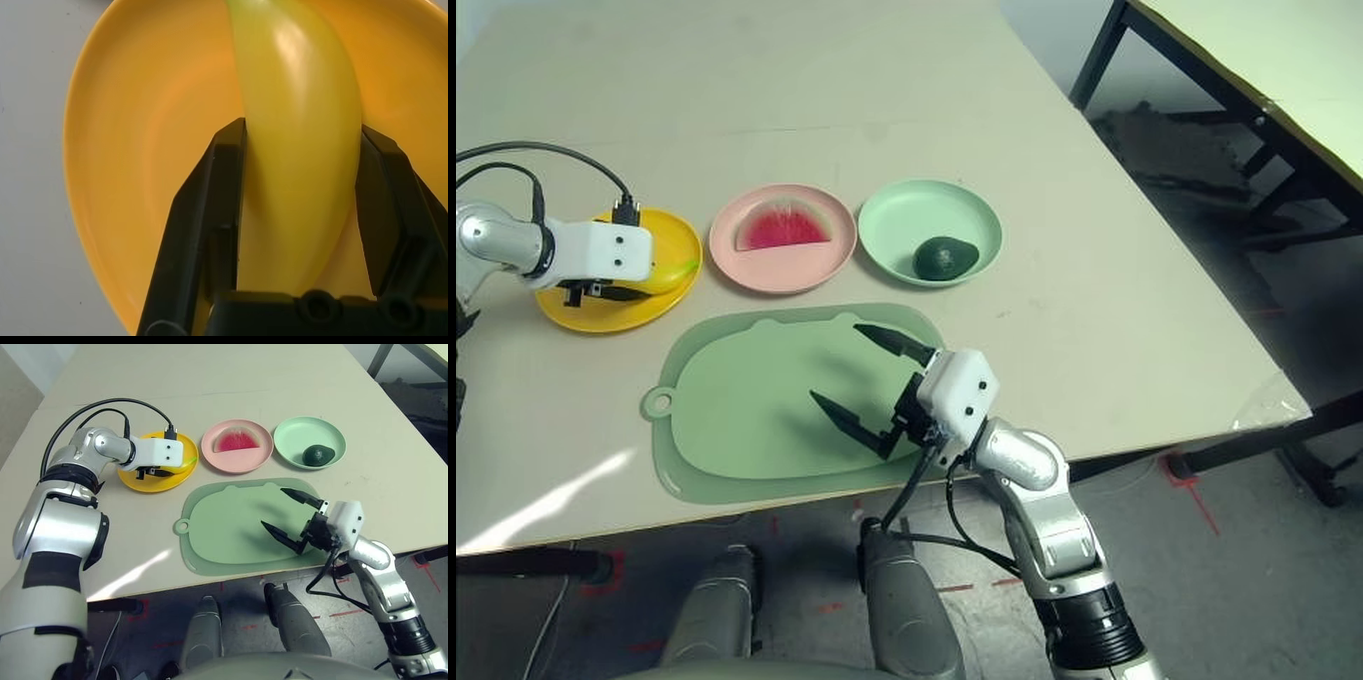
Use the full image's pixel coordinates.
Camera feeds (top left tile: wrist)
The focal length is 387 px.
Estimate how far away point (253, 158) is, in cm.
11.6
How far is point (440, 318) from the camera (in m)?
0.059
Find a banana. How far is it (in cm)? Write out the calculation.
Location: (298, 92)
Endpoints: (246, 121), (361, 109)
Size in the image = sqrt((361 - 246)^2 + (121 - 109)^2) = 116 px
Actual size: about 3.4 cm
Distance from the camera = focal length * actual size / size in the image = 387 * 3.4 / 116 = 11.3 cm
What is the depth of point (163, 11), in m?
0.155
